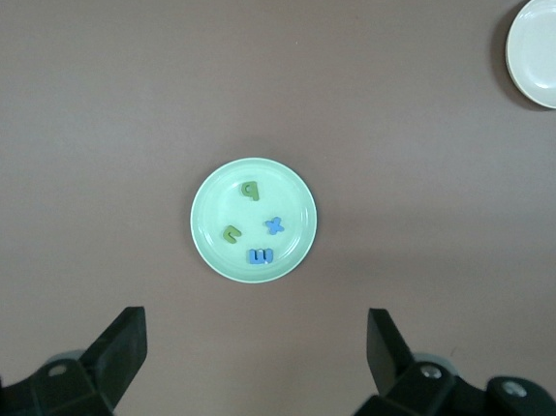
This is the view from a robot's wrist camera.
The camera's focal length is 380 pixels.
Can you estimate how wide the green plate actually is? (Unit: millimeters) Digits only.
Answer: 198
